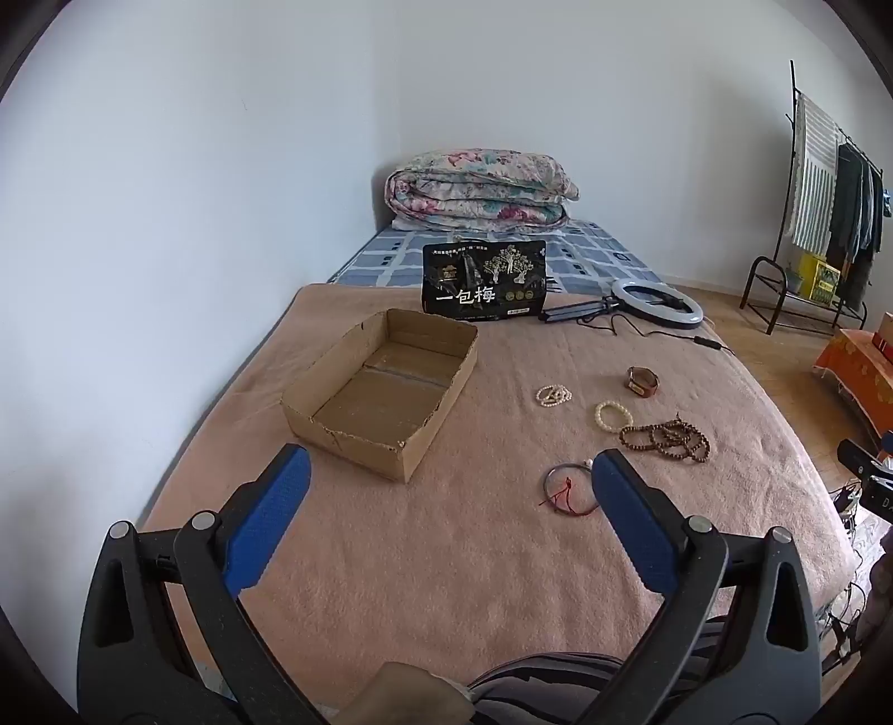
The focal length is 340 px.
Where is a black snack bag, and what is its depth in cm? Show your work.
Position in the image: (473, 278)
Opposite edges: (483, 320), (484, 241)
Size in pixels = √((484 − 483)² + (320 − 241)²) = 79 px
True size ≈ 14.7 cm
Depth = focal length × true size ÷ size in pixels = 340 × 14.7 ÷ 79 = 63.3 cm
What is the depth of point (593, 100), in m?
1.27
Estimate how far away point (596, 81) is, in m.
1.20
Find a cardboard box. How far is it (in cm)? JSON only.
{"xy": [377, 399], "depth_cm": 45.2}
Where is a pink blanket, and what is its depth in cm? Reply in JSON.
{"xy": [447, 572], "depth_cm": 26.5}
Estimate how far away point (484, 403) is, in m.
0.46
